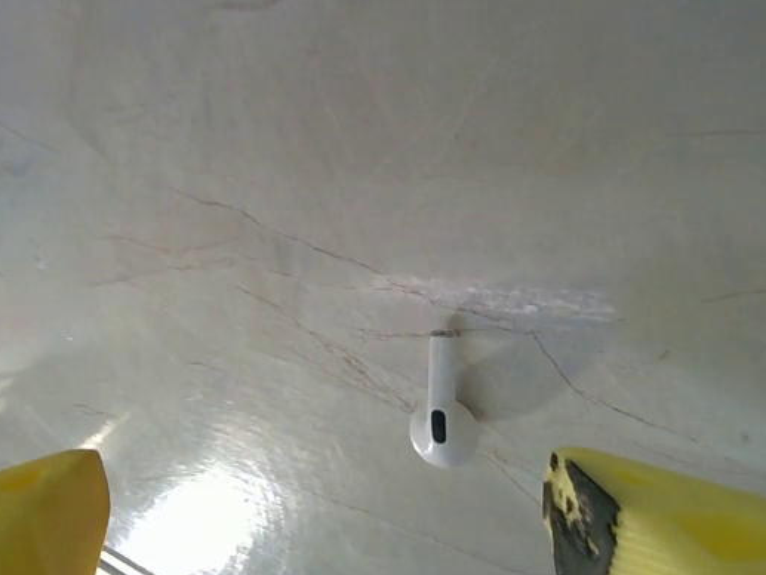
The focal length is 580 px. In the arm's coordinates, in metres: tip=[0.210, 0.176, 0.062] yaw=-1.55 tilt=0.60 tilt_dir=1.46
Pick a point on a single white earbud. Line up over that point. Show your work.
Single white earbud: at (443, 418)
Spot straight below the gripper: (443, 351)
Gap right in the image ≈ 0.004 m
Gap up in the image ≈ -0.011 m
Image right, in the arm's axes = (cos(yaw), sin(yaw)) = (cos(-1.55), sin(-1.55)) = (0.021, -1.000)
Image up, in the arm's axes = (-sin(yaw), cos(yaw)) = (1.000, 0.021)
Move = gap right * image right + gap up * image up = 0.004 * (0.021, -1.000) + (-0.011) * (1.000, 0.021) = (-0.011, -0.004) m
New position = tip + move = (0.210, 0.176) + (-0.011, -0.004) = (0.199, 0.172) m
Distance to move = sqrt((-0.011)^2 + (-0.004)^2) = 0.012 m
Already lined up (within 0.02 m)? 0.012 < 0.02, so yes
